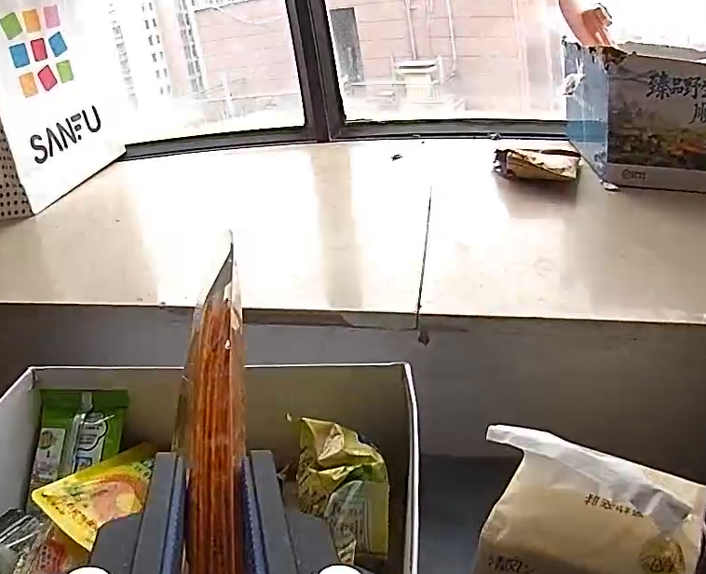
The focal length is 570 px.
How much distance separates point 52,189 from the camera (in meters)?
0.773

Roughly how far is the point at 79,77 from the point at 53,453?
0.722 m

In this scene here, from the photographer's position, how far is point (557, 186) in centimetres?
63.4

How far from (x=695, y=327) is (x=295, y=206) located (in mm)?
430

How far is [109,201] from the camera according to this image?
0.736 metres

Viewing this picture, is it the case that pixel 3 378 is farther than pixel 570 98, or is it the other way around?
pixel 570 98

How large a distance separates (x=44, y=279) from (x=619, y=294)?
0.524 m

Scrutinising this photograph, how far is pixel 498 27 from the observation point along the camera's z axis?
0.826 metres

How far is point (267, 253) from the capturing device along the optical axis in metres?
0.517

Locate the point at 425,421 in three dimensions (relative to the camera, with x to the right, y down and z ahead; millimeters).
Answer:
(60, 104, 444)

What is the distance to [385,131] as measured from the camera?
90.1cm

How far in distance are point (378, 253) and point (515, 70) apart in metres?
0.535

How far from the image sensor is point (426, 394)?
17.02 inches

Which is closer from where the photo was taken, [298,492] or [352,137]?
[298,492]

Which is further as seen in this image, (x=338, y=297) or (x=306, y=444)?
(x=338, y=297)

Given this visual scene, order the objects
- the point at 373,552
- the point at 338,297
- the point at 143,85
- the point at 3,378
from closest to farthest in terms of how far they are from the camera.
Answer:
the point at 373,552, the point at 338,297, the point at 3,378, the point at 143,85

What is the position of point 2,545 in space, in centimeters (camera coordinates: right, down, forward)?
(-21.0, 16.2, 27.9)

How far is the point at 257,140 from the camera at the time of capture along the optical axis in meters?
0.941

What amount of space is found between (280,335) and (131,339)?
135 millimetres

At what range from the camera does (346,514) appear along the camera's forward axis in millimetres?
299

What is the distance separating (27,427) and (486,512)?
1.157 feet

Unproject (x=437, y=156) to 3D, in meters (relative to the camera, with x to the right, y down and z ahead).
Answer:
(0.122, -0.179, 0.778)

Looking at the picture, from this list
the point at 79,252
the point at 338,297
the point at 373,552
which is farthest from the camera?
the point at 79,252
